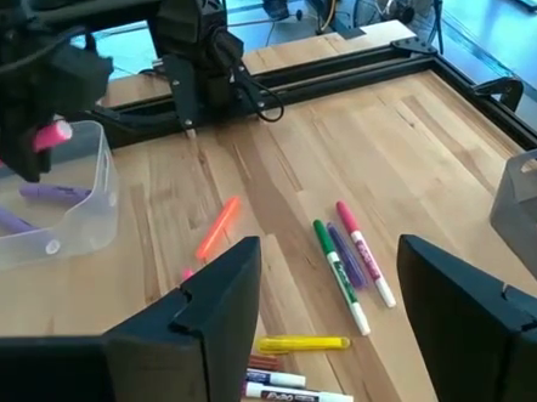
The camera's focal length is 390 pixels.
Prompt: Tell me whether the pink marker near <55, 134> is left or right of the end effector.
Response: left

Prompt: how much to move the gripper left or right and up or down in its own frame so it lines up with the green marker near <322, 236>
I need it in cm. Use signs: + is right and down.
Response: 1.7, 14.9

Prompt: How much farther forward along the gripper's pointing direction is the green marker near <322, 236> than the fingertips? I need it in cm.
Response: 28.9

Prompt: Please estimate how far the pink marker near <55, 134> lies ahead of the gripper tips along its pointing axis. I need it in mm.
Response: 233

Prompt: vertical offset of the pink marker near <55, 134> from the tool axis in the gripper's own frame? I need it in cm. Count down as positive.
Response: 2.2

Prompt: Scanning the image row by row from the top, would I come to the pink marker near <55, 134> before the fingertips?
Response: yes

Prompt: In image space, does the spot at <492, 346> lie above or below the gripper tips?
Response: below

